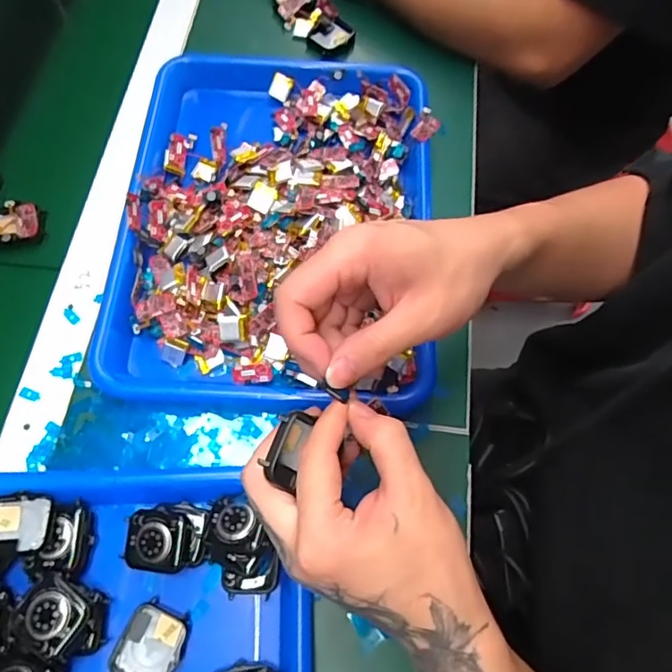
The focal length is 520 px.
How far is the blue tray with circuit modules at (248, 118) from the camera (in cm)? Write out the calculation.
Opposite edges: (260, 58), (260, 412)
Physical size ≈ 29.6 cm
Apparent size = 412 − 58 = 354 px
Depth = focal length × physical size / apparent size = 520 × 29.6 / 354 = 43.5 cm
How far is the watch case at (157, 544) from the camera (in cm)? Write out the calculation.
Opposite edges: (126, 539), (191, 539)
Physical size ≈ 4.3 cm
Apparent size = 191 − 126 = 65 px
Depth = focal length × physical size / apparent size = 520 × 4.3 / 65 = 34.4 cm
